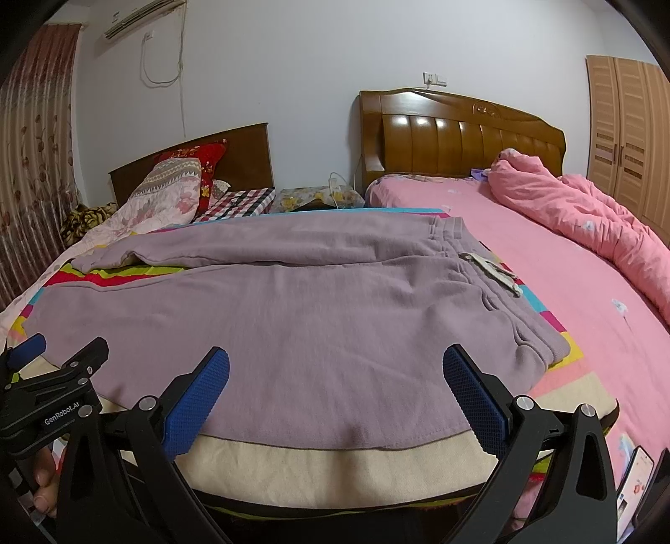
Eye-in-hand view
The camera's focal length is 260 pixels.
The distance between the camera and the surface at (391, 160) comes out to 145.5 centimetres.
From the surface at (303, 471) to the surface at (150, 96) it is 228.5 centimetres.
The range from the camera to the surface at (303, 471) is 13.6 centimetres.
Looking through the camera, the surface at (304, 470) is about 13.7 centimetres away.
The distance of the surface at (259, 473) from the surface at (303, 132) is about 175.5 centimetres.
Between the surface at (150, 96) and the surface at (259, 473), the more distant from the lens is the surface at (150, 96).
